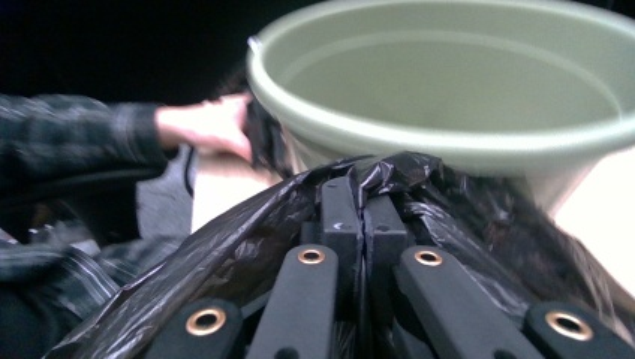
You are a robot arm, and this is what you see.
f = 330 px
How far is the spot at 625,184 from me, looking through this camera in centimeters?
Answer: 35.8
need distance the spot at 54,60 to the spot at 563,217
Answer in centimeters.
Answer: 145.0
Determine the additional camera distance of the spot at 66,23 over the spot at 575,235. Answer in centimeters.
Answer: 72.0
How much distance lies between the spot at 300,108 and the spot at 66,23, point to point in centimeters?
Answer: 128.3
Distance from camera: which is greater, the spot at 54,60 or the spot at 300,108?
Answer: spot at 54,60
Check which of the spot at 469,35 and the spot at 563,217 is farther from the camera.
Answer: spot at 563,217
I'm wondering how far the spot at 625,184 is from the spot at 575,235. Answer in centimeters.
Answer: 11.3
